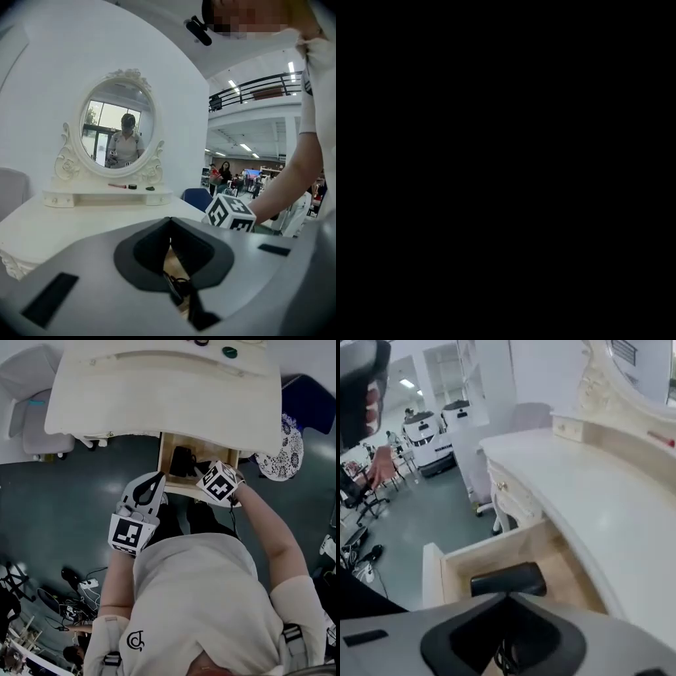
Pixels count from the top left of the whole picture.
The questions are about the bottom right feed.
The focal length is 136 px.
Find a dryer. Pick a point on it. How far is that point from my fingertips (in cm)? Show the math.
Where the fingertips would meet: at (497, 592), depth ≈ 10.7 cm
Dryer: at (506, 579), depth ≈ 22.4 cm
Ahead = object depth - fingertip depth = 22.4 - 10.7 = 11.7 cm
Right of the fingertips ≈ 0.8 cm
Down from the fingertips ≈ 3.3 cm
Straight-line distance = √(ahead² + right² + down²) = √(11.7² + 0.8² + 3.3²) = 12.2 cm
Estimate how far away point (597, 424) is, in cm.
31.6
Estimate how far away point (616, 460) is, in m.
0.302
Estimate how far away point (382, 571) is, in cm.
107.7
